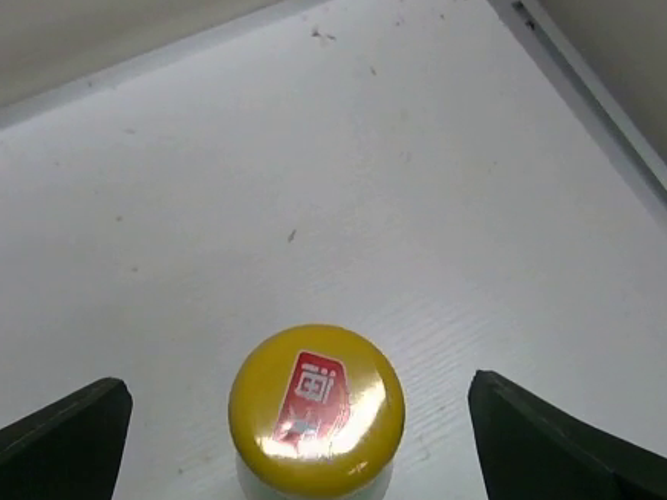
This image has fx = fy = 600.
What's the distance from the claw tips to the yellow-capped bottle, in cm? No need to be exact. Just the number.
4
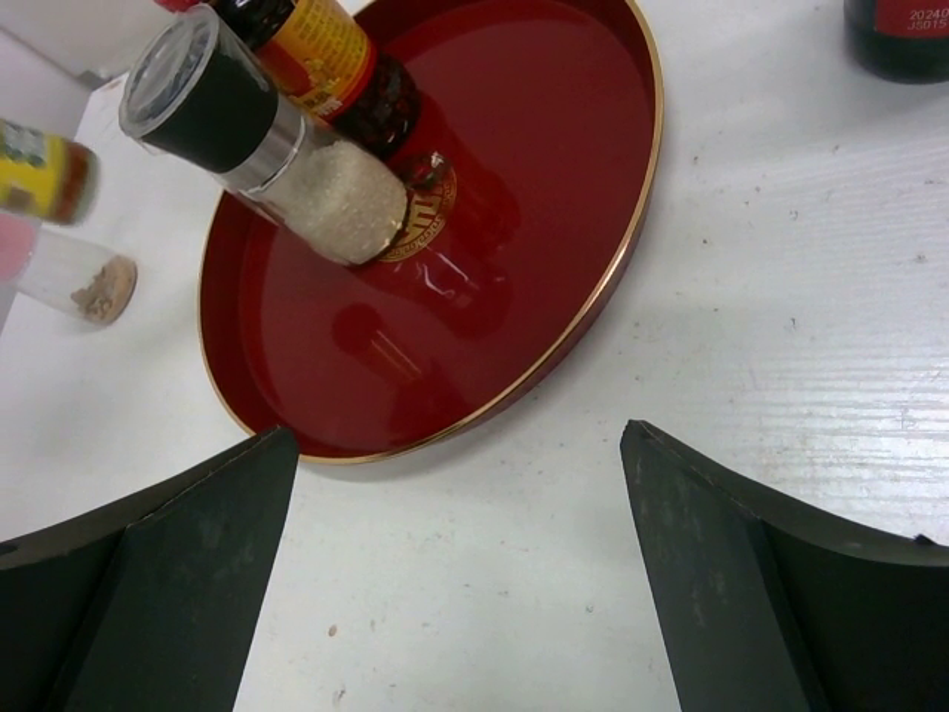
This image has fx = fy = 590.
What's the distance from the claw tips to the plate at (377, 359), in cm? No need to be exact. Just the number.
16
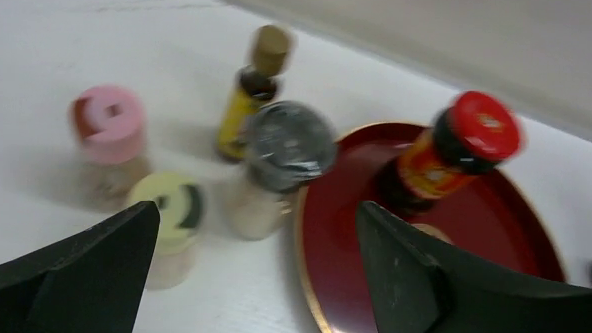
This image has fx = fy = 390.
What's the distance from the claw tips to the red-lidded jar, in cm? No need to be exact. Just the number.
23
